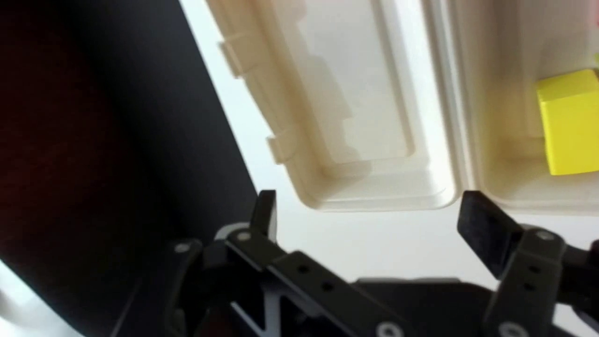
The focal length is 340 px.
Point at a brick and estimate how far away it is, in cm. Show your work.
Position in the image: (572, 126)
Edge pixels: (566, 73), (576, 173)
Span in the image = sqrt((576 - 566)^2 + (173 - 73)^2) = 100 px
Actual span: about 6.5 cm
Depth = focal length * actual span / span in the image = 340 * 6.5 / 100 = 22.1 cm
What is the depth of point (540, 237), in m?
0.12
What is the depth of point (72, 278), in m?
0.76
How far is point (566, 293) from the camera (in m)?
0.11
